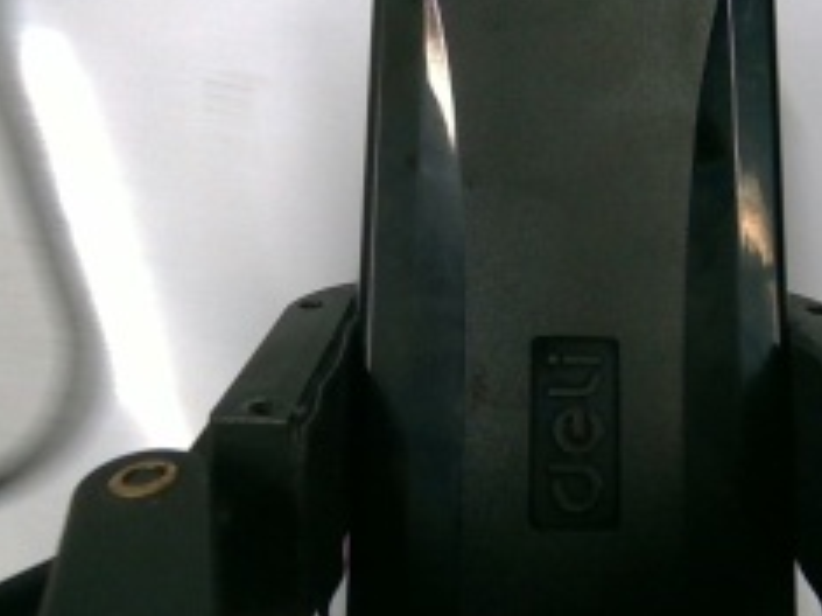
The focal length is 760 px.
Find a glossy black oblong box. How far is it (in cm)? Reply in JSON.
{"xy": [575, 565], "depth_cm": 7.3}
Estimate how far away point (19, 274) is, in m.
0.116
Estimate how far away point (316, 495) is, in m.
0.067
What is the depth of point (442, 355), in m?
0.077
